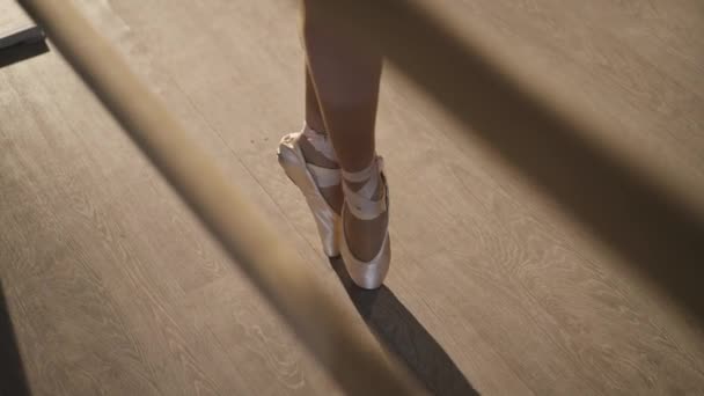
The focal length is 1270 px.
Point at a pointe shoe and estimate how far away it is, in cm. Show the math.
Location: (313, 183)
Edges: (295, 132), (338, 255)
Span in the image = sqrt((338 - 295)^2 + (255 - 132)^2) = 130 px
Actual span ≈ 19.0 cm
Depth = focal length * actual span / span in the image = 1270 * 19.0 / 130 = 185.6 cm
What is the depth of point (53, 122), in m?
2.135
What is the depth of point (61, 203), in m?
2.001
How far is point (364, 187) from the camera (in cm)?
177.1
